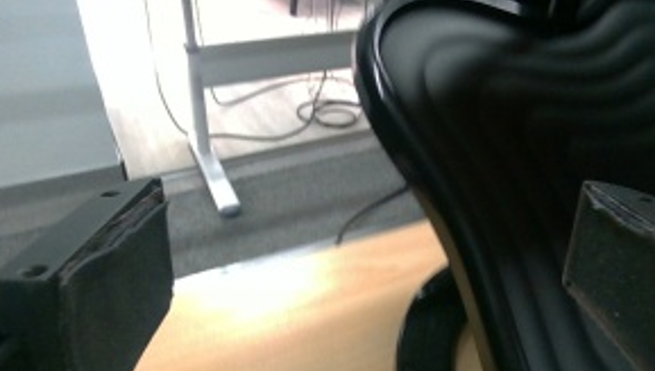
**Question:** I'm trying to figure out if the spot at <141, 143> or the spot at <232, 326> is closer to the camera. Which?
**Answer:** the spot at <232, 326>

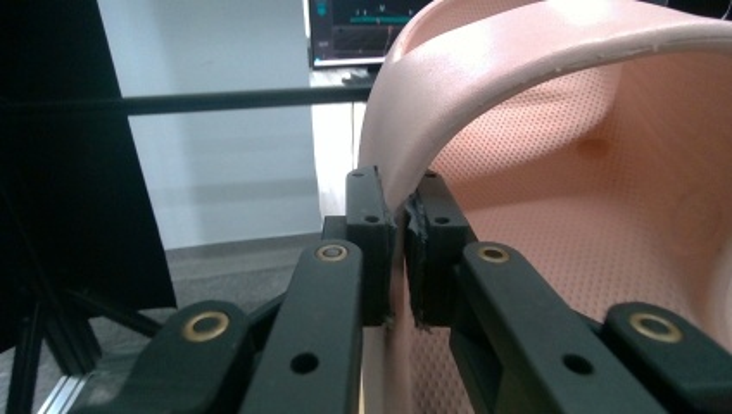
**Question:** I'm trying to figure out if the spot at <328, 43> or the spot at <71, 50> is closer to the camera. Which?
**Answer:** the spot at <71, 50>

